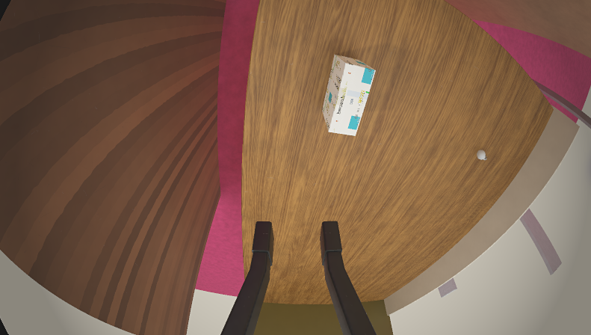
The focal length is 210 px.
The camera's distance to the box @ [347, 94] comes out to twenty-seven centimetres.
Measured from the camera, the bulb @ [481, 155] is forty-one centimetres away.
The segment joining the bulb @ [481, 155] and the box @ [347, 94] has a length of forty-six centimetres.
Of the surface at [391, 268] and the surface at [152, 200], the camera is farther from the surface at [391, 268].
The depth of the surface at [366, 161] is forty-five centimetres.
Along the camera's viewing axis, the surface at [419, 27] is twenty-seven centimetres out.
In this image, the depth of the surface at [296, 239] is roughly sixty-four centimetres.
